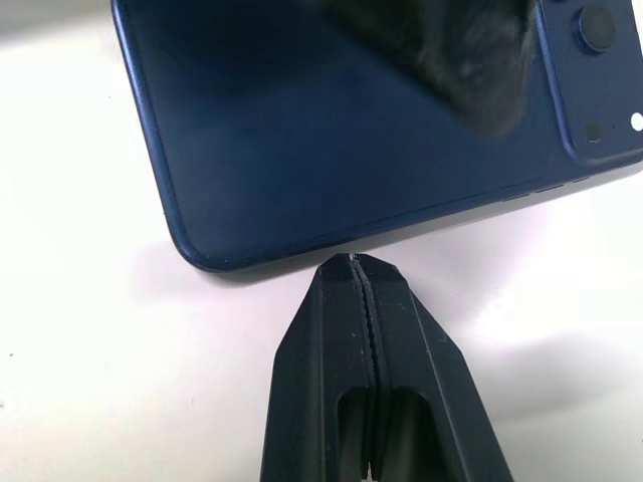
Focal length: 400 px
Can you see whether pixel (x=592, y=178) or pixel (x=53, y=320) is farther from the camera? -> pixel (x=592, y=178)
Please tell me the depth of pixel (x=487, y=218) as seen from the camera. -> 117 millimeters
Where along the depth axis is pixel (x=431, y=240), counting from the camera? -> 113 millimeters
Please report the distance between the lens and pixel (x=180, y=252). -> 99 millimeters
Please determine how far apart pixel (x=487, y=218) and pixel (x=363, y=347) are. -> 74 millimeters
